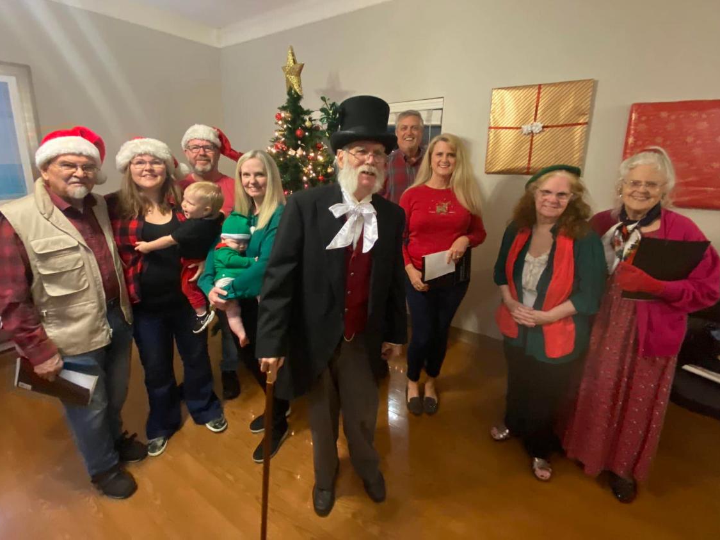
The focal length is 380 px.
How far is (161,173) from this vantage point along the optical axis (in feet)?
6.07

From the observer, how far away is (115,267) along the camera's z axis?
5.67 feet

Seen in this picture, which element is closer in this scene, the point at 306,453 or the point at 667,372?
the point at 667,372

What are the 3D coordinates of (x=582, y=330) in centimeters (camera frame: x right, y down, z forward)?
(103, 28, 177)

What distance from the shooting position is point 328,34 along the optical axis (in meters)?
3.56

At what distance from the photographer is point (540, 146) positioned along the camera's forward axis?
107 inches

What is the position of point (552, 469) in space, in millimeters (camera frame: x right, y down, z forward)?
(1020, 1064, 2022)

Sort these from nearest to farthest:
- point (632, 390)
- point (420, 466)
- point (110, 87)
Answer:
point (632, 390), point (420, 466), point (110, 87)

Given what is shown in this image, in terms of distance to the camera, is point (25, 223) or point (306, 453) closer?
point (25, 223)

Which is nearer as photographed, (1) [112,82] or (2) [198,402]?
(2) [198,402]

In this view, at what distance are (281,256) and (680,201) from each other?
8.11ft

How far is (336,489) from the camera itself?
74.4 inches

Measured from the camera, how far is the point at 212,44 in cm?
432

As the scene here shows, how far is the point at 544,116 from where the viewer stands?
8.71 feet

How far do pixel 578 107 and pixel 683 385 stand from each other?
177cm

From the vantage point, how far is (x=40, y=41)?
10.0ft

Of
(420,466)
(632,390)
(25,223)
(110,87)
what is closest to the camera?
(25,223)

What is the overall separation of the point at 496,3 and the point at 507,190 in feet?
4.31

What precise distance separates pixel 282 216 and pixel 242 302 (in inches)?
28.7

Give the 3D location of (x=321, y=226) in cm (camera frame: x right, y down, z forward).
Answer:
(-14, -16, 137)

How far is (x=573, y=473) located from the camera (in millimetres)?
2015

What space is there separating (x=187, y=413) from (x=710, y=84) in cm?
368

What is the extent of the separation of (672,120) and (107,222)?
3.15 metres
